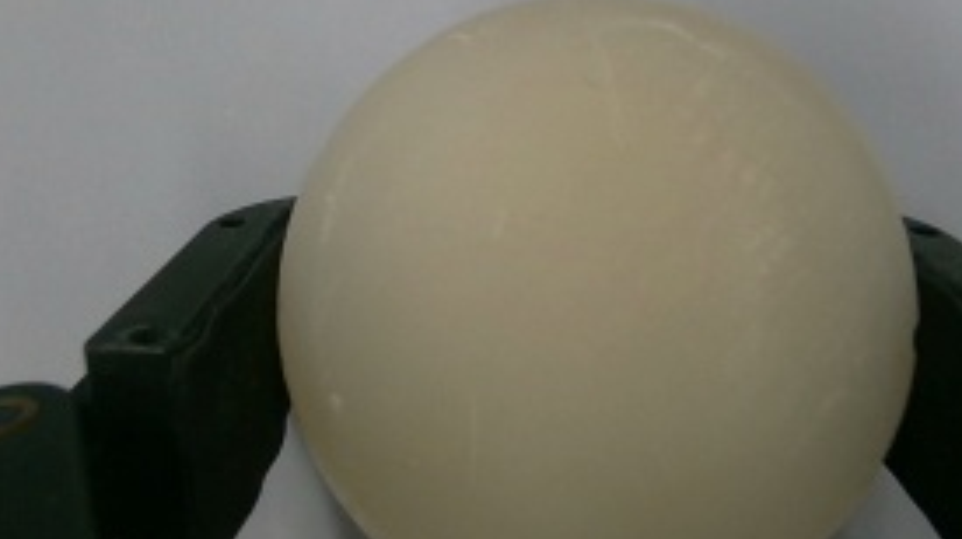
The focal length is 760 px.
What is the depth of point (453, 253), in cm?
7.0
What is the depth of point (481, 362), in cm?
6.8
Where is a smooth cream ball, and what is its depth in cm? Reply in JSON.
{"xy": [599, 295], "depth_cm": 6.8}
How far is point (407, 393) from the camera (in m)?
0.07
